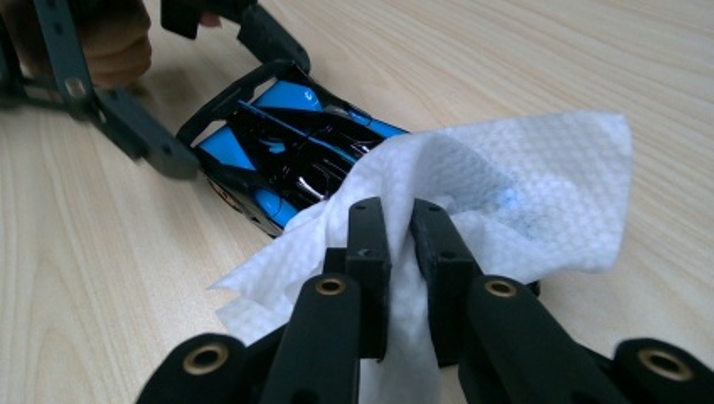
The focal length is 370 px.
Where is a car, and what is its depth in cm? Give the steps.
Pixel: (290, 140)
Endpoints: (217, 193), (335, 95)
Apparent span = sqrt((335 - 217)^2 + (193 - 95)^2) = 153 px
Real span: about 6.6 cm
Distance from the camera = focal length * real span / apparent span = 370 * 6.6 / 153 = 16.0 cm
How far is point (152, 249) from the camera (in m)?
0.161
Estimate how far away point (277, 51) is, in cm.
17.9
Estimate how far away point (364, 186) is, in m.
0.100
